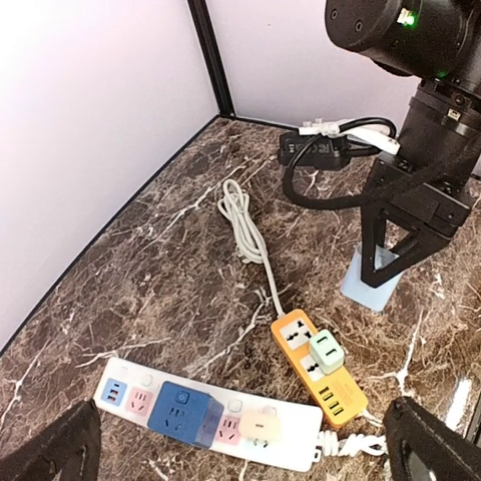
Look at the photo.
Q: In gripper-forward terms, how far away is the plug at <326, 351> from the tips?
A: The plug at <326, 351>: 21.3 cm.
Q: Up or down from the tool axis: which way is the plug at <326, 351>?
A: Move the gripper down.
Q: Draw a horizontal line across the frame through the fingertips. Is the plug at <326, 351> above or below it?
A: In the frame, the plug at <326, 351> is above the fingertips.
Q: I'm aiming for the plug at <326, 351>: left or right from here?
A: The plug at <326, 351>? right.
